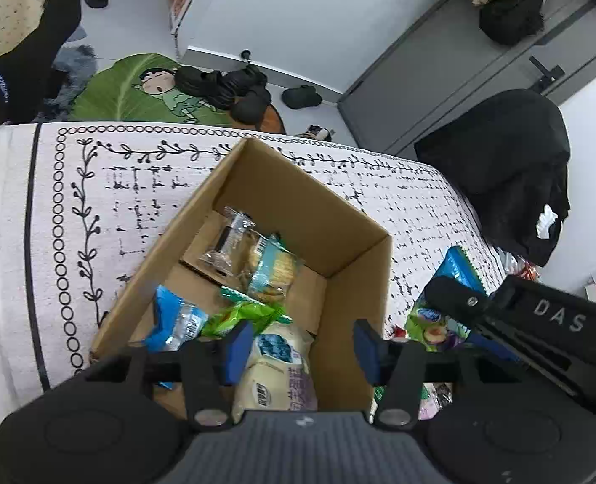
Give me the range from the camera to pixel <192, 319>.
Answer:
Around 8.6 inches
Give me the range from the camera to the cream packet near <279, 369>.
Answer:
Around 7.5 inches
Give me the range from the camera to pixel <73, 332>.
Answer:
Around 6.8 inches
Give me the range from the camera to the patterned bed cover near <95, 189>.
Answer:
Around 9.2 inches
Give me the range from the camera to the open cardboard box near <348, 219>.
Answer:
Around 10.5 inches
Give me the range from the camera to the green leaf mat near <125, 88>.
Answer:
Around 33.6 inches
